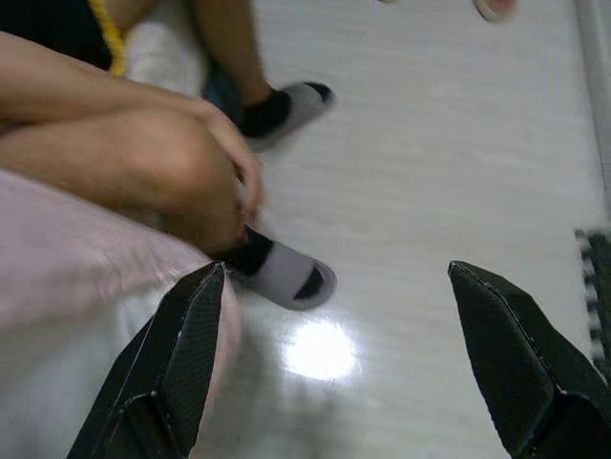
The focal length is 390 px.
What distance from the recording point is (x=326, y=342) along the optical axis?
2.440ft

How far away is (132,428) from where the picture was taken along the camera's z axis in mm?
66

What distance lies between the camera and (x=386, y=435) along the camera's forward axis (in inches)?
26.87

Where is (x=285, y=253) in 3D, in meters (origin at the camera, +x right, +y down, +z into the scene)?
(-0.040, 0.057, 0.766)

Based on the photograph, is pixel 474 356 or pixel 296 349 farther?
pixel 296 349

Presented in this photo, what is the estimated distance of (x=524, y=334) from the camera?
0.078 metres

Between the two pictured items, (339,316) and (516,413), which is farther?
(339,316)

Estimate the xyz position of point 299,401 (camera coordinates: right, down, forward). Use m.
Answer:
(-0.013, 0.322, 0.705)

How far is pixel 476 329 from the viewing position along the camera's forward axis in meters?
0.096

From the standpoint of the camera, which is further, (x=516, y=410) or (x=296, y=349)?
(x=296, y=349)

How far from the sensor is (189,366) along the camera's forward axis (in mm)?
82

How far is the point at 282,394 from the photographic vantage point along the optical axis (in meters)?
0.708

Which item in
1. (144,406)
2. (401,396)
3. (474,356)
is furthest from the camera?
(401,396)

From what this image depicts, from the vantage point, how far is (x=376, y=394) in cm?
70.8

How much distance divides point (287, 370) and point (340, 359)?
101 mm

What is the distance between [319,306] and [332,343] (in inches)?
2.96

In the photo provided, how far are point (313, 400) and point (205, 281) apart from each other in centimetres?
67.6

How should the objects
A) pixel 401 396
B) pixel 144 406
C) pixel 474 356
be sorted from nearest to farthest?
1. pixel 144 406
2. pixel 474 356
3. pixel 401 396

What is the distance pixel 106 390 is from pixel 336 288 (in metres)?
0.730

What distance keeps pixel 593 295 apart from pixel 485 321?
0.866 meters

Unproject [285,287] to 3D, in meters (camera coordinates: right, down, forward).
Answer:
(-0.039, 0.121, 0.750)

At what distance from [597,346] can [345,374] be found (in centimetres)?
48.4

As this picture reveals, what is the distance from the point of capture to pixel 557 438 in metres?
0.069
